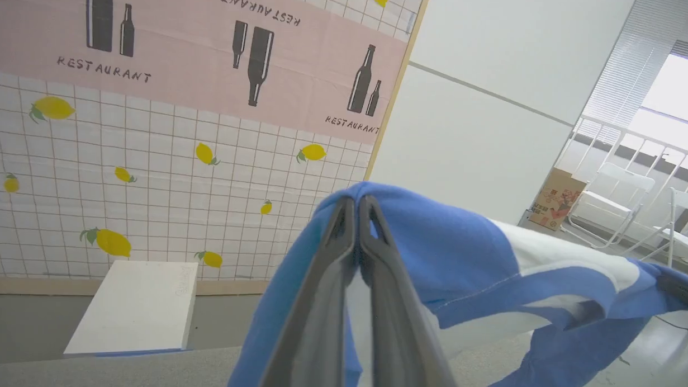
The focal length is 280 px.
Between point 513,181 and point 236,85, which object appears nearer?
point 236,85

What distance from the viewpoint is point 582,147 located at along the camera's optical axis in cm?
251.9

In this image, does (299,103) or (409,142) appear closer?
(299,103)

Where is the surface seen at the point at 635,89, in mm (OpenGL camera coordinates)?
(2462, 878, -2168)

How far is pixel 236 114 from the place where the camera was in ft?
2.14

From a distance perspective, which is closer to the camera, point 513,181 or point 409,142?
point 409,142

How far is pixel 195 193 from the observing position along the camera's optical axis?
0.71 metres

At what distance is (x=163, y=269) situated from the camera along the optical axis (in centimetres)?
75.2

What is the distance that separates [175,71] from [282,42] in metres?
0.24

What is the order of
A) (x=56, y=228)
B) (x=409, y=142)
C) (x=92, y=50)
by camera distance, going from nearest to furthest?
(x=92, y=50), (x=56, y=228), (x=409, y=142)

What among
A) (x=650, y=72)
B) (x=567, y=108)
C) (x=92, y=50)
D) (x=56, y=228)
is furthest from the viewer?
(x=650, y=72)

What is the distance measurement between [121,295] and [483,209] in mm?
1432

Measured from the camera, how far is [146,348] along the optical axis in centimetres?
56.6

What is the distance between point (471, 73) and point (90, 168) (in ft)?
3.85

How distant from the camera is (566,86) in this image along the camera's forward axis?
3.792 ft

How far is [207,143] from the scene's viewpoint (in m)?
0.66

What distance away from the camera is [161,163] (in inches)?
25.58

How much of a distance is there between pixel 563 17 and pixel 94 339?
1728 millimetres

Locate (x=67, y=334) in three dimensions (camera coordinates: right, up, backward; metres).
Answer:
(-0.684, -0.352, -0.655)

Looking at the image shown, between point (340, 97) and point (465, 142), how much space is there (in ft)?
2.18

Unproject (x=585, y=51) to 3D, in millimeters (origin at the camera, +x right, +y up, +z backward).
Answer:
(1027, 603, -1105)

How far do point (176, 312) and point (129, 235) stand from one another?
24.0 centimetres

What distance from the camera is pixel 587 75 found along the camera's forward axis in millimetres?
1168
